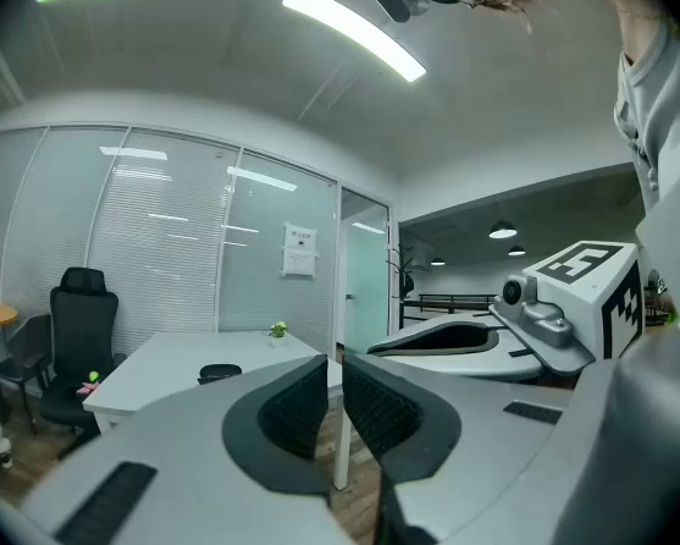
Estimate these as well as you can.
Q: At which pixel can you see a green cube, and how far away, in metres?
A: No green cube visible
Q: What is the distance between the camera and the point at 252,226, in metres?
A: 1.41 m
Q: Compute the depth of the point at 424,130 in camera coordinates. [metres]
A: 2.29 m
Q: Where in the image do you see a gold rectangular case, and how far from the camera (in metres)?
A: No gold rectangular case in this image
